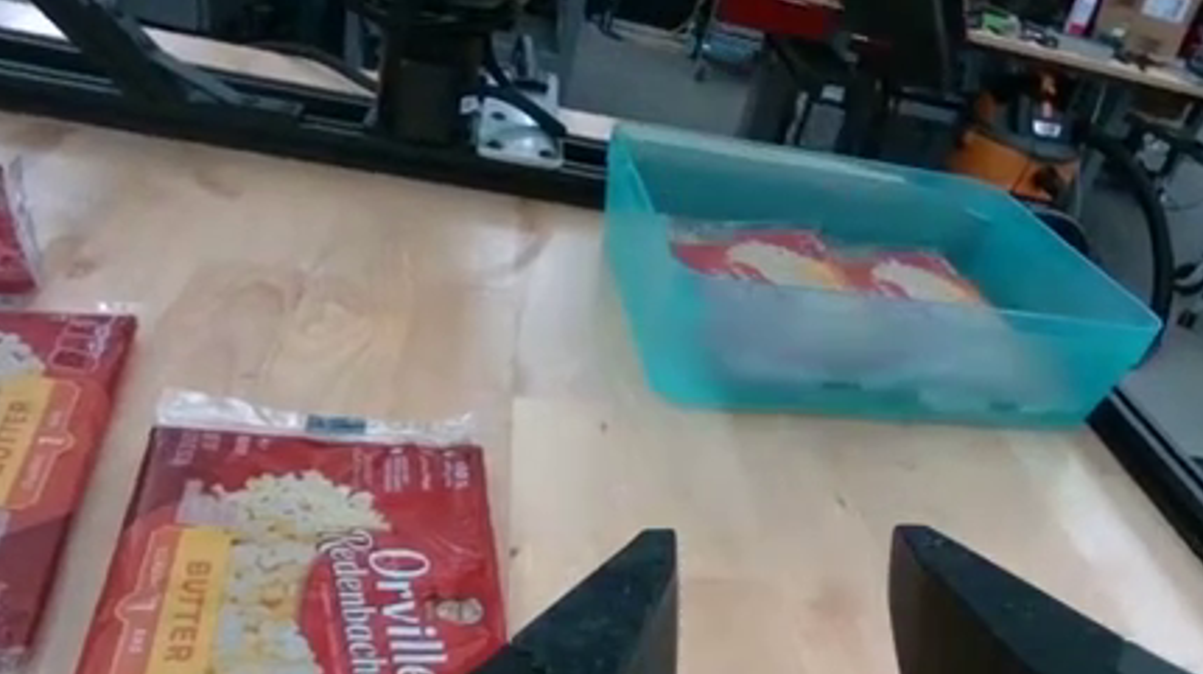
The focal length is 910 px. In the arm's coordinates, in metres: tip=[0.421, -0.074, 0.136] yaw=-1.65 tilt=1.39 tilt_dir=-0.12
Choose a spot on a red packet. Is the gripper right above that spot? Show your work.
Red packet: pixel (300, 608)
Going straight down, the gripper lands: below the picture
Offset right in the picture ≈ -0.092 m
Offset up in the picture ≈ 0.098 m
Picture right, in the arm's axes = (cos(yaw), sin(yaw)) = (cos(-1.65), sin(-1.65)) = (-0.079, -0.997)
Picture up, in the arm's axes = (-sin(yaw), cos(yaw)) = (0.997, -0.079)
Move = offset right × picture right + offset up × picture up = -0.092 × (-0.079, -0.997) + 0.098 × (0.997, -0.079) = (0.105, 0.084) m
Target = tip + move = (0.421, -0.074) + (0.105, 0.084) = (0.526, 0.010) m
Length of the move = √(0.105² + 0.084²) = 0.134 m
Lined up (within 0.02 m)? 0.134 ≥ 0.02, so no
